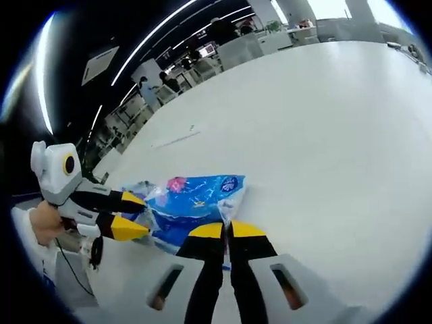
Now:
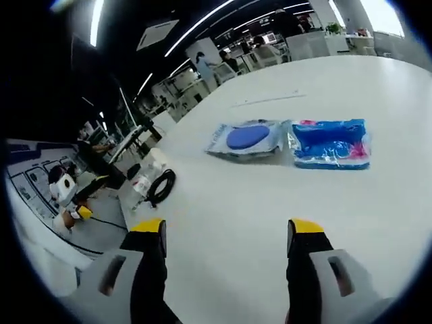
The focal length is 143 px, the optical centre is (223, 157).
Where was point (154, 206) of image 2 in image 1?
[95, 268]
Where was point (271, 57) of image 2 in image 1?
[209, 70]
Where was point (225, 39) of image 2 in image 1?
[165, 59]
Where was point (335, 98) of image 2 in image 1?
[230, 132]
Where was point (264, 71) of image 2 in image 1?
[186, 95]
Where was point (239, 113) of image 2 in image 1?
[143, 165]
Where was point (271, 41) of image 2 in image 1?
[209, 53]
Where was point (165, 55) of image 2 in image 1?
[111, 84]
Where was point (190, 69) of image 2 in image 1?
[138, 94]
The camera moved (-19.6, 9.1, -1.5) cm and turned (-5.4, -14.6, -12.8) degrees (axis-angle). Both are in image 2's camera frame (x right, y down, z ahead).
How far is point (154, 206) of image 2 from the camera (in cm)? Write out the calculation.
In image 1: (95, 268)
Lens distortion: too large to triangulate
Depth by eye ≈ 31.0 cm
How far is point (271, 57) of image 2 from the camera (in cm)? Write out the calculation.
In image 1: (209, 70)
Lens distortion: too large to triangulate
Depth by eye ≈ 210.8 cm
